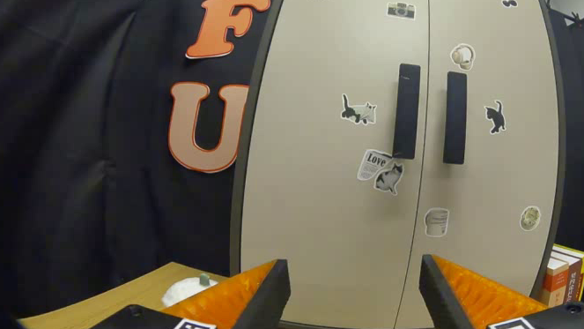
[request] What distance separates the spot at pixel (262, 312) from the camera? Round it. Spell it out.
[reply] Eleven centimetres
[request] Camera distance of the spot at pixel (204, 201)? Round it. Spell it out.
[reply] Ninety-seven centimetres
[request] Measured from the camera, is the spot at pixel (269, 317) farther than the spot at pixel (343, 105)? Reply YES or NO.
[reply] NO
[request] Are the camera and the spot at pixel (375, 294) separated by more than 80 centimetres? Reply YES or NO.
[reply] NO
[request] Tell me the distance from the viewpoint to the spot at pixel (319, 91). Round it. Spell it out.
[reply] Forty-one centimetres
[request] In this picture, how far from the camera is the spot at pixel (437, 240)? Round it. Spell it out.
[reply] Thirty-eight centimetres
